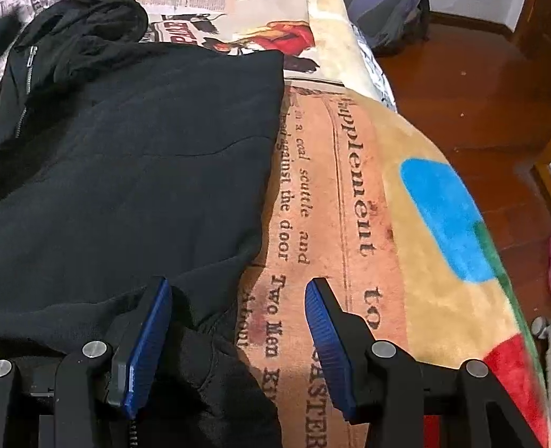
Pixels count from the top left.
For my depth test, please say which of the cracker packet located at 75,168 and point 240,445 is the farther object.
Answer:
not in view
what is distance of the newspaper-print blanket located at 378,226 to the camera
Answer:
19.5 centimetres
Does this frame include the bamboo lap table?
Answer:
nope
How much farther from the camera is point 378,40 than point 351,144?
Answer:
89.9 centimetres
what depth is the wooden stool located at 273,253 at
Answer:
not in this picture
